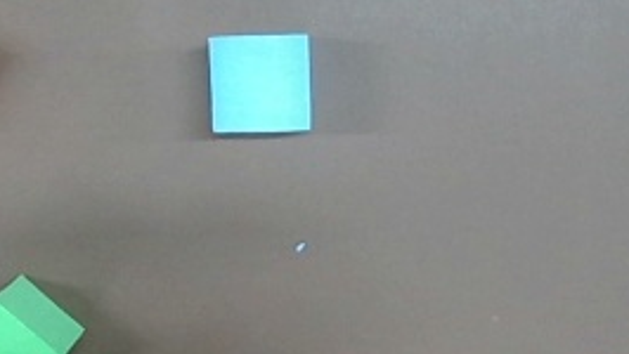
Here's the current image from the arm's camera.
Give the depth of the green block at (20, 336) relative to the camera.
23.2 in
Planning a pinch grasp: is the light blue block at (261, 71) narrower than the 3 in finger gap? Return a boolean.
true
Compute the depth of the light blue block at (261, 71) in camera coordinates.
21.9 in
